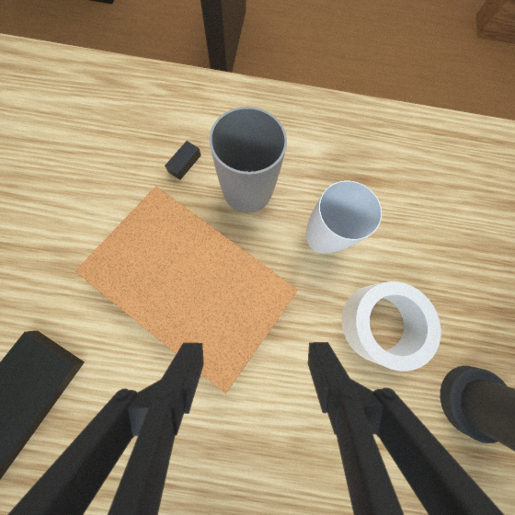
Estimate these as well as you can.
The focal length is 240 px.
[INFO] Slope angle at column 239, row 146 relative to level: 88°
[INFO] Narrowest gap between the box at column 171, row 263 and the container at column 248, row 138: 5.0 centimetres
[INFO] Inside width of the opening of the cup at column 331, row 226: 7.2 centimetres
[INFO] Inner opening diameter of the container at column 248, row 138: 8.3 centimetres
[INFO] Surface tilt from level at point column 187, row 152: 1°
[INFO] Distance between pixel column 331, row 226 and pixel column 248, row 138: 17.8 centimetres
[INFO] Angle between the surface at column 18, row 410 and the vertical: 90°
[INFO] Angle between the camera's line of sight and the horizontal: 77°
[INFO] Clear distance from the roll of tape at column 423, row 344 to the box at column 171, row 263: 8.0 centimetres
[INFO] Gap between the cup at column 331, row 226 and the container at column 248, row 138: 6.1 centimetres
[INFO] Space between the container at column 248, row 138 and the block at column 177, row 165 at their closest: 5.8 centimetres
